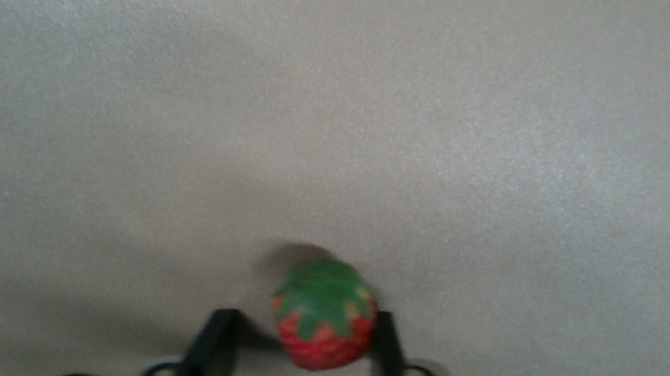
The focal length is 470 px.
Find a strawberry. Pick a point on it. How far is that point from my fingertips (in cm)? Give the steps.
Where the fingertips would meet: at (303, 353), depth ≈ 16.4 cm
Strawberry: at (325, 315), depth ≈ 12.9 cm
Forward = object depth - fingertip depth = 12.9 - 16.4 = -3.5 cm
Right of the fingertips ≈ 0.8 cm
Down from the fingertips ≈ -2.4 cm
Total distance = √(forward² + right² + down²) = √((-3.5)² + 0.8² + (-2.4)²) = 4.3 cm
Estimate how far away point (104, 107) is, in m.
0.140
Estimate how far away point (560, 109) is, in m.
0.153
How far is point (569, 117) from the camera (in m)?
0.153
